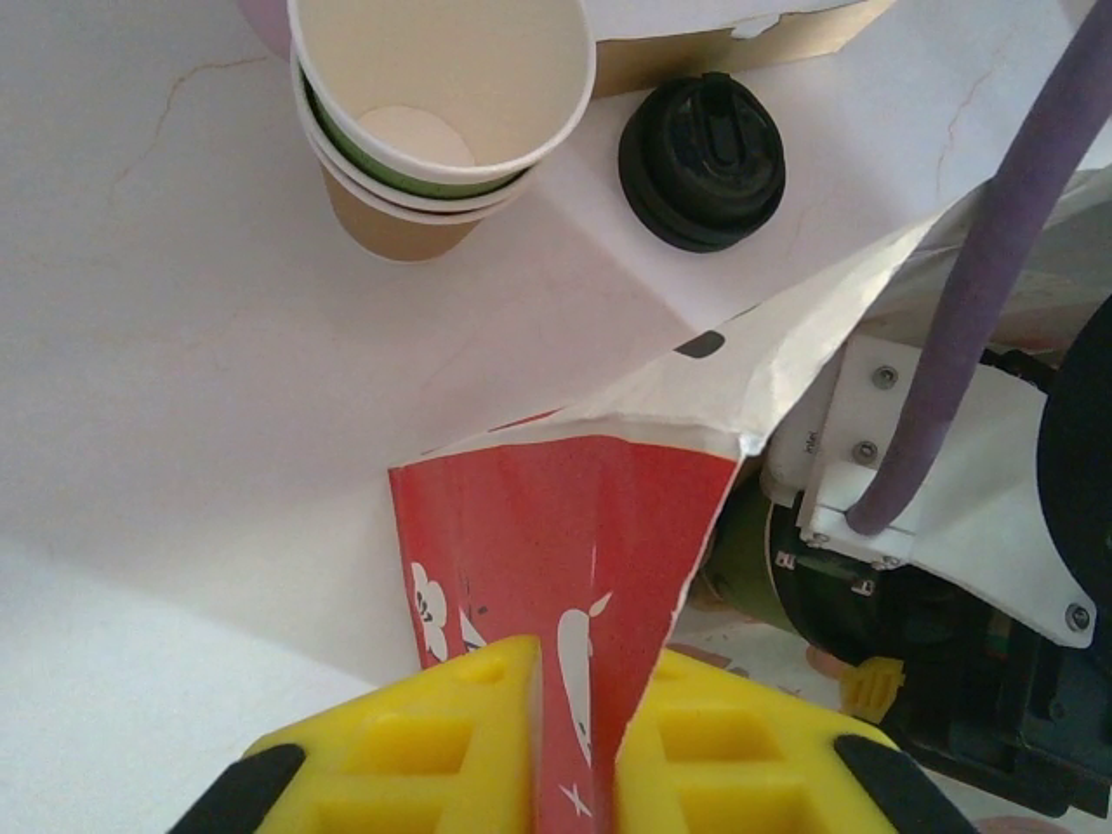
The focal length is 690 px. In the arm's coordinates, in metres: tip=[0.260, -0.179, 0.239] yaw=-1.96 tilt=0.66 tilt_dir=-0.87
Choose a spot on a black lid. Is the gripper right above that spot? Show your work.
Black lid: at (701, 152)
Going straight down, the gripper lands at: (402, 561)
Error right in the picture ≈ 0.140 m
Error up in the picture ≈ 0.195 m
Picture right, in the arm's axes = (cos(yaw), sin(yaw)) = (cos(-1.96), sin(-1.96)) = (-0.379, -0.925)
Picture up, in the arm's axes = (-sin(yaw), cos(yaw)) = (0.925, -0.379)
Move = error right × picture right + error up × picture up = 0.140 × (-0.379, -0.925) + 0.195 × (0.925, -0.379) = (0.127, -0.203) m
New position = tip + move = (0.260, -0.179) + (0.127, -0.203) = (0.387, -0.382) m
Distance to move = √(0.127² + (-0.203)²) = 0.239 m
Lined up (within 0.02 m)? 0.239 ≥ 0.02, so no
